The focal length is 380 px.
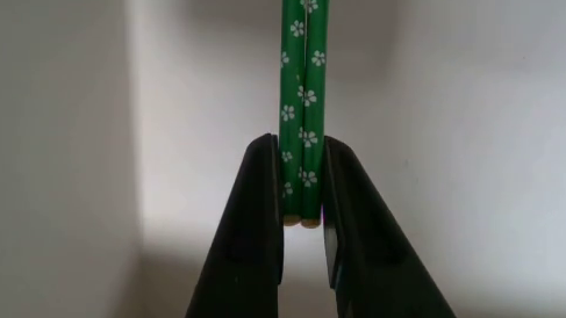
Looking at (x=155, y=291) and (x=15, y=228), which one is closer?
(x=15, y=228)

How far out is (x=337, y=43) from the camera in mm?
171

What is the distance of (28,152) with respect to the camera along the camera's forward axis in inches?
4.88

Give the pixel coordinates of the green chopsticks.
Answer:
(302, 88)

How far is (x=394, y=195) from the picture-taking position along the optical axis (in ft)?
0.654

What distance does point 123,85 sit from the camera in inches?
7.09

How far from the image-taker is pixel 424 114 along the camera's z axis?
18.1 centimetres

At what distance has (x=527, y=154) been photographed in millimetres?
183

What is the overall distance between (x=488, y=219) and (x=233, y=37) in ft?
0.516

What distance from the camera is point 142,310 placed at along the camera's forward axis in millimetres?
241

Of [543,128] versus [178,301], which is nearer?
[543,128]

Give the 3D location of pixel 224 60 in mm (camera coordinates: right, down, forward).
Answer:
(-28, -47, 180)

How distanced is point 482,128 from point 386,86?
5.0cm

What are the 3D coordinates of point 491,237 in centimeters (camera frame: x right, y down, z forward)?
(10.9, 4.1, 20.3)

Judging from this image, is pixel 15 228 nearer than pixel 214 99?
Yes

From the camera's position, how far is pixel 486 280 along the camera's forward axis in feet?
0.701

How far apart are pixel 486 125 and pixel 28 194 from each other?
191 mm

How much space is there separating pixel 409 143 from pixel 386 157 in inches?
0.51
